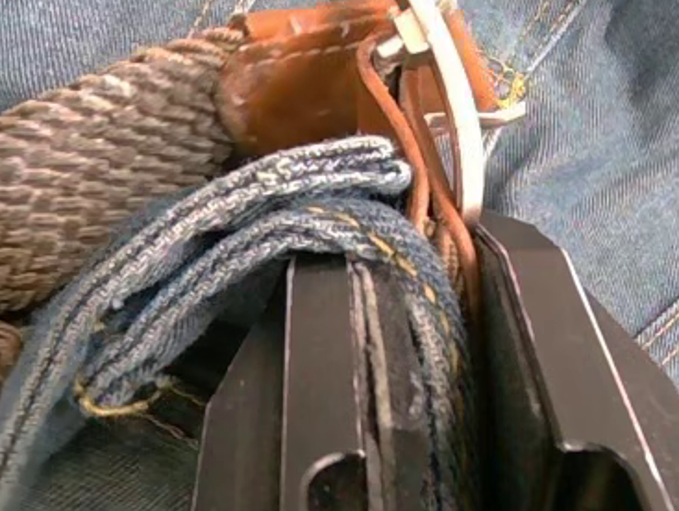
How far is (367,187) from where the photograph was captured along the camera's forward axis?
0.267 feet

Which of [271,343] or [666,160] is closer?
[271,343]

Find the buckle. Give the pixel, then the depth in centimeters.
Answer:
[407, 4], 9.2 centimeters

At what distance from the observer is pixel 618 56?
0.640ft

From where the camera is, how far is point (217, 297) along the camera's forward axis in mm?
76

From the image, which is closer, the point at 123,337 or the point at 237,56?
the point at 123,337

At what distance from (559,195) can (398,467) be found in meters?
0.122

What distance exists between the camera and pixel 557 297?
6.9cm

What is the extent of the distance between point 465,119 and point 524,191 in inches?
3.43

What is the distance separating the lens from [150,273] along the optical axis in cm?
7.4

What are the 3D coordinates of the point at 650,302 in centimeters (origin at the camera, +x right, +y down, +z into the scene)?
(7.0, 1.1, 16.3)

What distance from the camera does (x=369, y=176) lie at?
0.080 meters

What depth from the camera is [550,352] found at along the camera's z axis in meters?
0.063

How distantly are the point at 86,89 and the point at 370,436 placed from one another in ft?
0.205

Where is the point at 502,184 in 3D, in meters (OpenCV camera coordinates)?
(0.037, -0.016, 0.168)

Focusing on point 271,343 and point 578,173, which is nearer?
point 271,343

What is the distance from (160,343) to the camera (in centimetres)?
7.5

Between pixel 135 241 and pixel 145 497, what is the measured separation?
0.050 metres
